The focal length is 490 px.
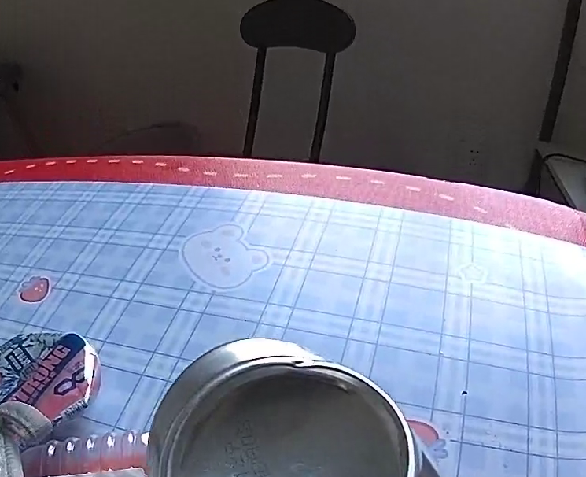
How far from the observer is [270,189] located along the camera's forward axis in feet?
1.253

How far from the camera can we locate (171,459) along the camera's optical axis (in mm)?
88

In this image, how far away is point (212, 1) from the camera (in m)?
1.049

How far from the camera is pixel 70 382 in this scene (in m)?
0.214

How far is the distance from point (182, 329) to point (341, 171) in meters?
0.199

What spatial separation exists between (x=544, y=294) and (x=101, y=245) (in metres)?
0.309

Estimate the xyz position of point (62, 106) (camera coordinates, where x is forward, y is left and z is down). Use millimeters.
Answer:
(1241, 641, -406)

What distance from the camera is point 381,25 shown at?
1.049 metres

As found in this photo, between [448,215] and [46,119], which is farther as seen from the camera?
[46,119]

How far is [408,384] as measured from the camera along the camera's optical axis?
0.233 m

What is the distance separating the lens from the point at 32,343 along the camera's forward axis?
0.802ft

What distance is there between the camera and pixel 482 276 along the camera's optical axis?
294mm

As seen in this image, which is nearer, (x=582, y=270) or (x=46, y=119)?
(x=582, y=270)

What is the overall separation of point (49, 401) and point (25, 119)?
132.9cm

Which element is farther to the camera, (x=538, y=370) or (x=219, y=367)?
(x=538, y=370)

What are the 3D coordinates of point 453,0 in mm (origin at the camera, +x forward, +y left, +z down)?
(981, -353, -567)

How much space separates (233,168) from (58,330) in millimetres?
201

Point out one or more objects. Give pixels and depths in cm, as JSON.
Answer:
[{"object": "black stool", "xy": [294, 35], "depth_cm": 92.2}, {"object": "dented red drink can", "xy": [288, 468], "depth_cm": 8.5}]
